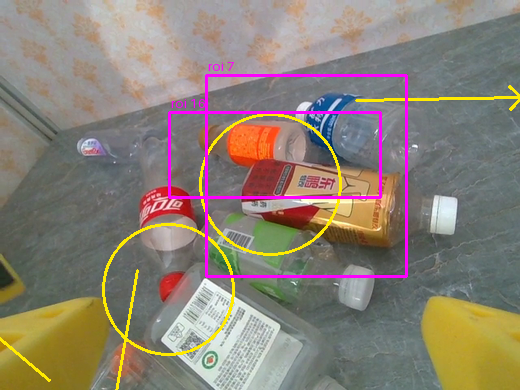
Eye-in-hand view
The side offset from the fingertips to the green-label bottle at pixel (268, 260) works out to 0.004 metres right.
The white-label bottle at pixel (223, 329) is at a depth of 0.244 metres.
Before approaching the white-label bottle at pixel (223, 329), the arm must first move 0.031 metres left and 0.129 metres down.
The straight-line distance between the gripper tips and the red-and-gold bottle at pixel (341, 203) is 0.180 metres.
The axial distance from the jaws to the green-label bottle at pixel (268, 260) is 0.140 metres.
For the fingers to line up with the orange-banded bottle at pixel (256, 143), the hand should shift 0.008 metres left.
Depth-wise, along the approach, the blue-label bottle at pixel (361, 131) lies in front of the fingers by 0.225 metres.
